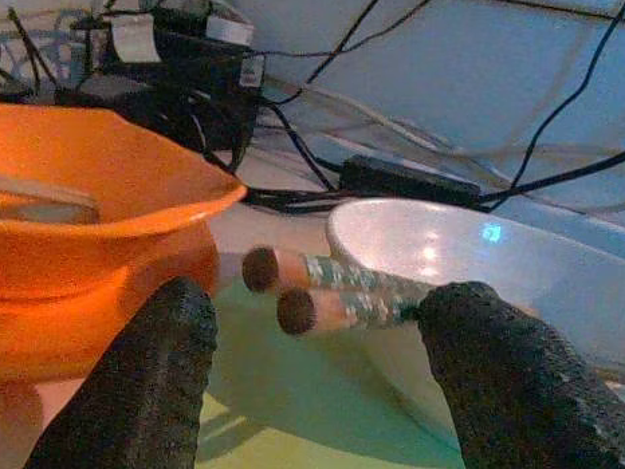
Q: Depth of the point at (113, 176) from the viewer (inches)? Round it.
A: That's 12 in.
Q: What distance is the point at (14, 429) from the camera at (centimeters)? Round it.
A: It's roughly 16 cm from the lens.
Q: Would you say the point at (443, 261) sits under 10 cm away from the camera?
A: no
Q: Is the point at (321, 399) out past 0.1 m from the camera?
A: yes
